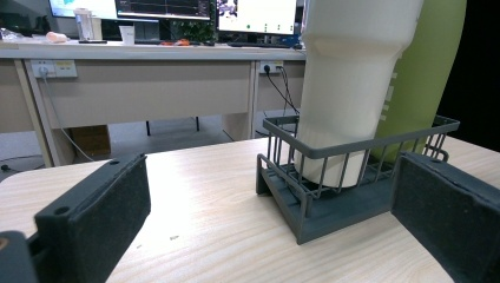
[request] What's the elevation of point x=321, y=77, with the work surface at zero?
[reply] 15.8 centimeters
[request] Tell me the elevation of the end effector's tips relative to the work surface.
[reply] 14.2 centimeters
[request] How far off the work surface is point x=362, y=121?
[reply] 12.1 centimeters
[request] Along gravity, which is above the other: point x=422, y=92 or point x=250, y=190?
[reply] Point x=422, y=92
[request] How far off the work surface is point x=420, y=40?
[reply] 19.5 centimeters
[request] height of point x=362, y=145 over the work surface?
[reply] 10.1 centimeters
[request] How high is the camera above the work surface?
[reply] 19.3 centimeters
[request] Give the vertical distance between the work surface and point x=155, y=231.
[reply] 0.0 centimeters
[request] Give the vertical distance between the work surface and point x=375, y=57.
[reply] 17.9 centimeters
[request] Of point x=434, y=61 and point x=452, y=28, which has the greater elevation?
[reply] Point x=452, y=28
